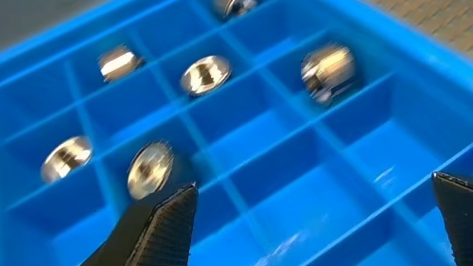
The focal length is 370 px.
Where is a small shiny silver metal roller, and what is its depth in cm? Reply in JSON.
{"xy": [329, 67], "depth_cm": 21.1}
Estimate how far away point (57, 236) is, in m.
0.207
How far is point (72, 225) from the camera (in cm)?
21.0
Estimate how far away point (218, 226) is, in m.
0.195
